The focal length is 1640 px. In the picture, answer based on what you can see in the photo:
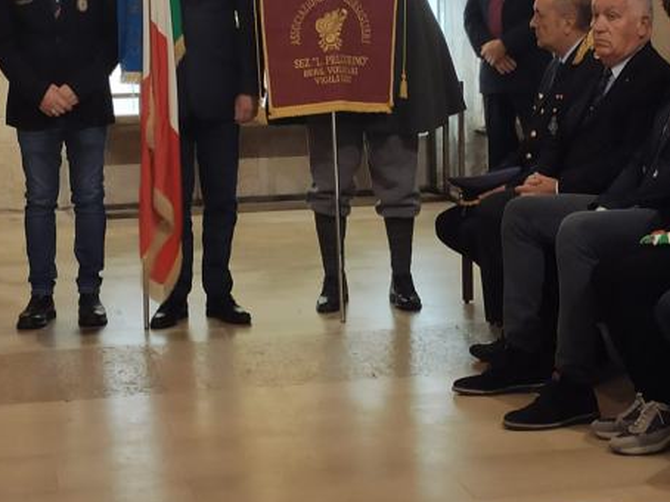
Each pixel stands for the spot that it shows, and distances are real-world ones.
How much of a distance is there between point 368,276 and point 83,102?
1677 mm

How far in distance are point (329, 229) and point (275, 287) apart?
0.68 meters

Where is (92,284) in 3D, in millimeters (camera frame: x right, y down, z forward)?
(-919, 125, 6269)

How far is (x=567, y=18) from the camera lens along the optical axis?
216 inches

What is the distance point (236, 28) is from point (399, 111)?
695 mm

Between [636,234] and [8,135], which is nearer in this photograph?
[636,234]

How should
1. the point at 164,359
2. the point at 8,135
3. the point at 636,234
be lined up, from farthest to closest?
the point at 8,135
the point at 164,359
the point at 636,234

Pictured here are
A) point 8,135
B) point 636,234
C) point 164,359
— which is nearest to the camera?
point 636,234

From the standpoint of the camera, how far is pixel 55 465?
4.52 metres

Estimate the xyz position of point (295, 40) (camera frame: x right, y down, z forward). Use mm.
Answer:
(-145, -780, 6088)

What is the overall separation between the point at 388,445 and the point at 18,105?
2263 mm

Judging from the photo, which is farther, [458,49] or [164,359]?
[458,49]

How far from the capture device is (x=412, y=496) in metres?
4.17

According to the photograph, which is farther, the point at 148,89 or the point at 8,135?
the point at 8,135

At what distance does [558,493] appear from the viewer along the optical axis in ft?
13.6

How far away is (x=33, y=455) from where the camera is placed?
462 centimetres

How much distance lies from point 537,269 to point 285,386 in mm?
897

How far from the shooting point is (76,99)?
238 inches

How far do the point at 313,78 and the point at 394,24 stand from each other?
0.38 m

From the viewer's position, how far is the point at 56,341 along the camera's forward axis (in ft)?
19.7

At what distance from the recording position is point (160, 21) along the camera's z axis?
5.90 m

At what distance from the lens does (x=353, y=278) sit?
7.17 metres

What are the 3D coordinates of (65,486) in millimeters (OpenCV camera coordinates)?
(-702, 613, 4337)
